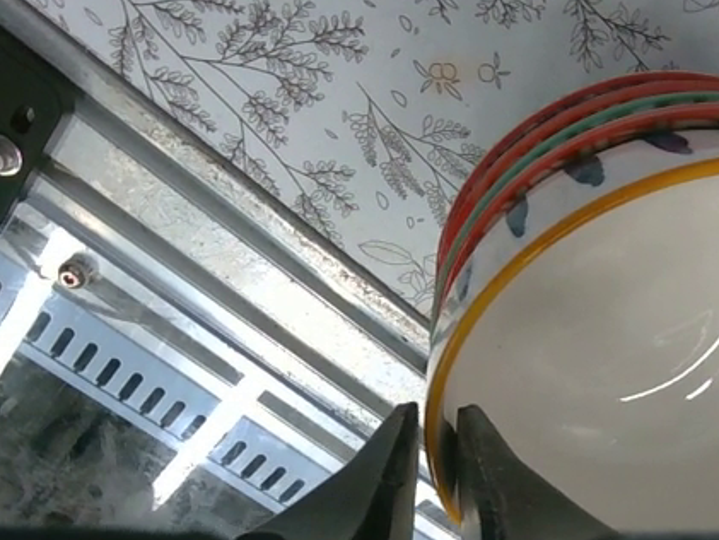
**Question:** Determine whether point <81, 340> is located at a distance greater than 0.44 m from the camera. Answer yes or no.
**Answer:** No.

